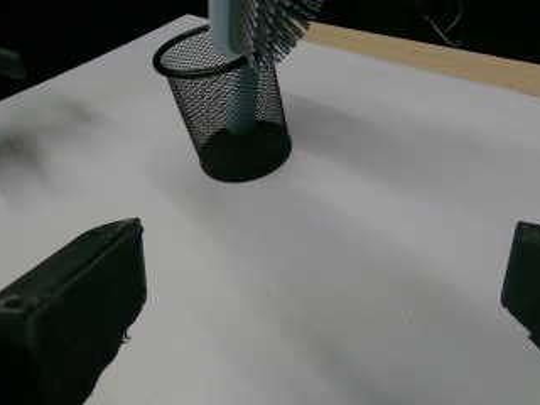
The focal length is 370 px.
<question>camera to the spot at <491, 210> distance pls
Use centimeters. Round it. Just the number.</question>
<answer>23</answer>
<question>What's the depth of the spot at <412, 63> in this frame in centimeters? Round it. Just the number.</question>
<answer>42</answer>
<question>Guess how far the spot at <378, 307> is from the lens. Use centimeters. Round it. Just the number.</question>
<answer>20</answer>
<question>Of the spot at <498, 238> and the spot at <86, 243>, which sits deeper in the scene?</question>
<answer>spot at <498, 238></answer>
<question>Length of the straight line joining the spot at <86, 243> and the spot at <412, 63> in centimeters? Round it. Just the number.</question>
<answer>44</answer>
<question>Is the spot at <277, 358> in front of the spot at <91, 326>, as seen from the camera? Return a boolean.</question>
<answer>False</answer>
